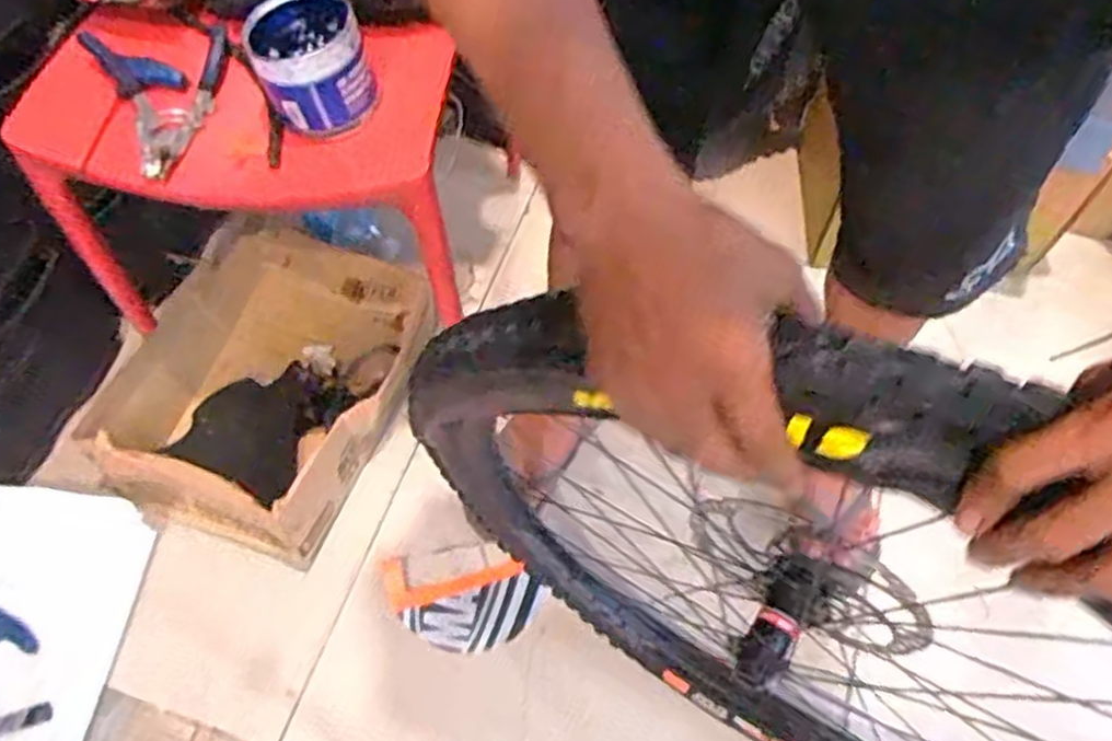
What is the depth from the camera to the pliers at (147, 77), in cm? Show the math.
Opposite edges: (81, 30), (165, 179)
Actual size across the line of sight ≈ 16.8 cm
Size in the image = sqrt((165 - 81)^2 + (179 - 30)^2) = 171 px
Focal length ≈ 810 px
Depth = focal length * actual size / size in the image = 810 * 16.8 / 171 = 79.6 cm
